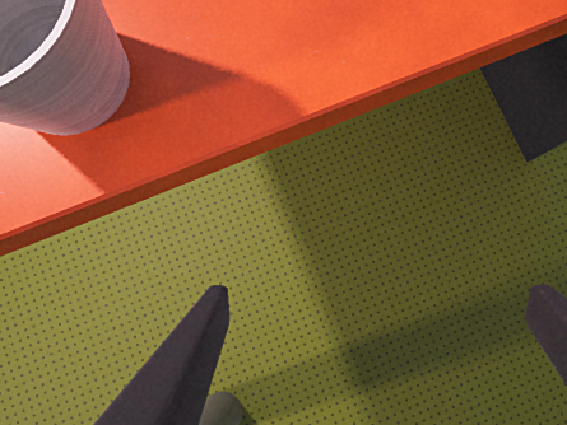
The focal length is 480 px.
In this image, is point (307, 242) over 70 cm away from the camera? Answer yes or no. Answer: yes
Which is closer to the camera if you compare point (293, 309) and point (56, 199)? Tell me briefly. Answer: Looks like point (56, 199).
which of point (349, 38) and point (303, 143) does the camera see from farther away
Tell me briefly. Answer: Farther: point (303, 143)
